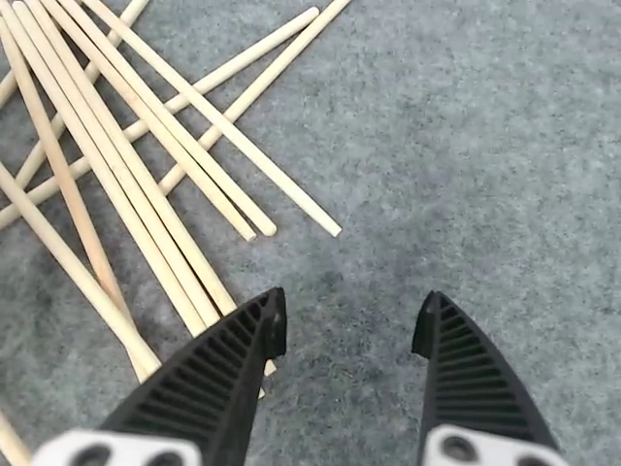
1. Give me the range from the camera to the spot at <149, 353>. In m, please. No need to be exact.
0.15 m.
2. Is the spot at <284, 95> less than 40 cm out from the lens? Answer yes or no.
Yes.
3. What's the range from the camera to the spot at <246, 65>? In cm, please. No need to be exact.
20 cm.
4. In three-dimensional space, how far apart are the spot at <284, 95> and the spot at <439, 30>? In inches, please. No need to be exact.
3 in.
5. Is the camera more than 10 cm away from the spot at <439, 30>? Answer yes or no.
Yes.
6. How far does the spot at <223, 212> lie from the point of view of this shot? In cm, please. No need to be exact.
17 cm.
